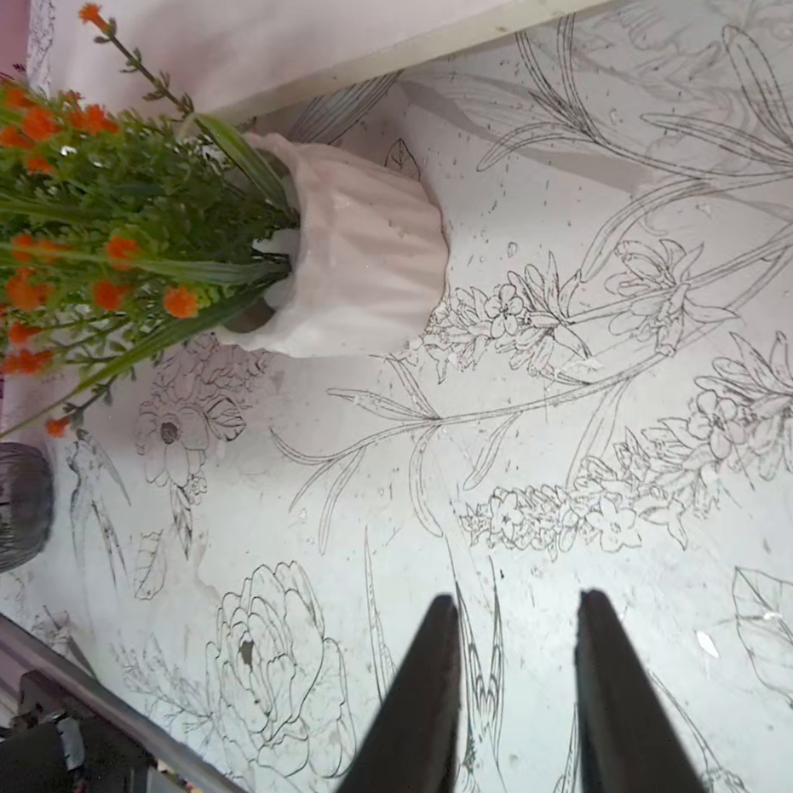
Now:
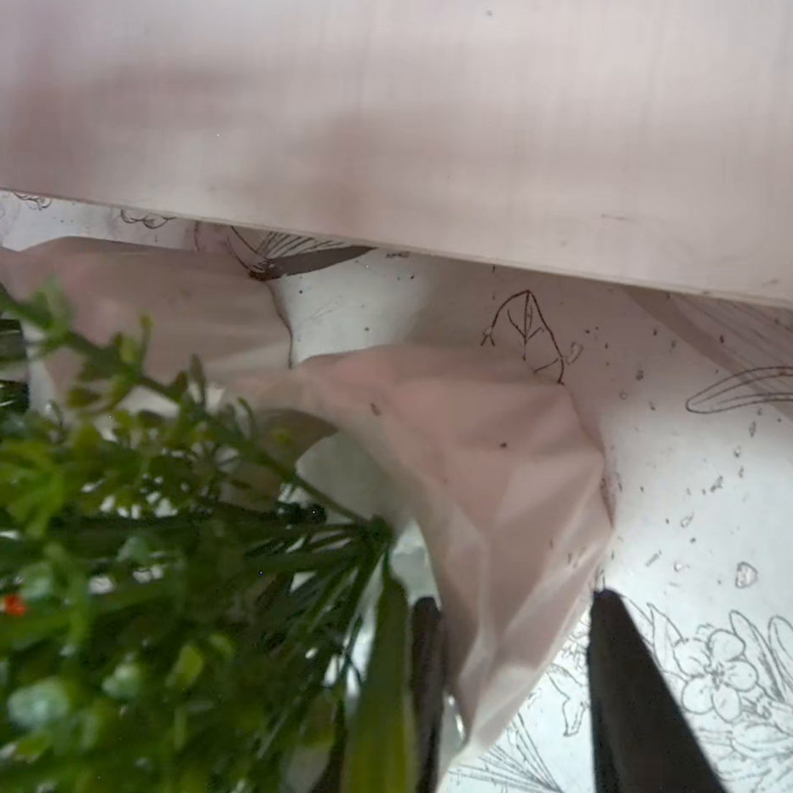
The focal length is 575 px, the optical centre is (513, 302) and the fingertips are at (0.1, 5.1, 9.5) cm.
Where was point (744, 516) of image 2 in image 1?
[508, 217]
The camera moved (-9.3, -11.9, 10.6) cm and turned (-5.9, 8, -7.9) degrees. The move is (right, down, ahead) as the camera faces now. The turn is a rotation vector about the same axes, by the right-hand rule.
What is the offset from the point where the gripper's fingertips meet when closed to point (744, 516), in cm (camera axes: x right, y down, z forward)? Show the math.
In image 1: (508, 217)
Lens distortion: small
Without the rotation = (508, 217) rotated by (5.9, -8, 7.9) degrees = (443, 149)
Disparity in y = 149 - 516 = -367 px
Pixels from centre = 149 - 302 = -153 px
Depth = (focal length · move down - pixels from centre · move ahead) / disparity = (575 · (-11.9) - (-153) · 10.6) / (-367) = (-6842.5 - (-1621.8)) / (-367) = -5220.7 / (-367) = 14.2 cm
Right of the camera ≈ 5.7 cm
Down from the camera ≈ 4.9 cm
Offset = (right, down, depth) - fingertips = (5.7, 4.9, 14.2) - (0.1, 5.1, 9.5) = (5.6, -0.2, 4.7) cm
Between the fingers? no
